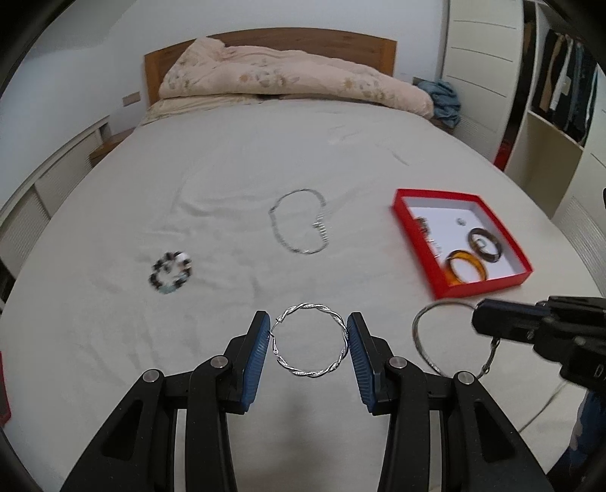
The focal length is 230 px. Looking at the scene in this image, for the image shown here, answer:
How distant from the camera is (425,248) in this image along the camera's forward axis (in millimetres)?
290

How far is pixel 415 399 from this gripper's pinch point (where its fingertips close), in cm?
8.1

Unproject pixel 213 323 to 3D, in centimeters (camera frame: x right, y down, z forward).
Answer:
(-10.4, 7.3, 23.6)

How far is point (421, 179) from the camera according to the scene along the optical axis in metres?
0.482

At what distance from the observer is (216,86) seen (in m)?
0.945

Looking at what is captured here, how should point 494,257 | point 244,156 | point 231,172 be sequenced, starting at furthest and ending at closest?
point 244,156 > point 231,172 > point 494,257

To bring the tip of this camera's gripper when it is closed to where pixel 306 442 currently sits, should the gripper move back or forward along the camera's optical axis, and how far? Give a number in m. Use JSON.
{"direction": "forward", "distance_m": 0.028}

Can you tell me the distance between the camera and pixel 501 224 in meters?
0.320

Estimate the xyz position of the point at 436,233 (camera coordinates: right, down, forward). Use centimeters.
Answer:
(21.6, -4.1, 35.0)

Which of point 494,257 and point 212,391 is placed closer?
point 212,391

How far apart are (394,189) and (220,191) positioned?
344 millimetres

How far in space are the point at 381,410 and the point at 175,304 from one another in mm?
260

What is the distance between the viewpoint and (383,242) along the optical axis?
1.083ft

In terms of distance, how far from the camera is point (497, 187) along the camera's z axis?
53.1 centimetres

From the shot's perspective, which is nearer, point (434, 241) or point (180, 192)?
point (434, 241)

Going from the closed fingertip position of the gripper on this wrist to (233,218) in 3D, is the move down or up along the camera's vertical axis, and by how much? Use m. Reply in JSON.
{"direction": "up", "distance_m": 0.096}

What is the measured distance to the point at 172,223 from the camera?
0.347 meters

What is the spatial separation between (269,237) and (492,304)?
0.284m

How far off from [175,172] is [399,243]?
52.4 centimetres

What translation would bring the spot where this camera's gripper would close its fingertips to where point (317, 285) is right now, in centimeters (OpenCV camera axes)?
(1.1, -0.2, 14.5)

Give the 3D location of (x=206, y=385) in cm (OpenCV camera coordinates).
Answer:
(-3.4, 4.3, 6.4)

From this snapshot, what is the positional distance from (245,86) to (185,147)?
68.7 cm

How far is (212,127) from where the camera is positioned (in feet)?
2.405

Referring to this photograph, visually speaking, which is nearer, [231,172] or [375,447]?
[375,447]

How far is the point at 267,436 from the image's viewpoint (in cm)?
16.1

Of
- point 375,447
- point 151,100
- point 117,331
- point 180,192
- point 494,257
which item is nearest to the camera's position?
point 375,447

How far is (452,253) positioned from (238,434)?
1.176 ft
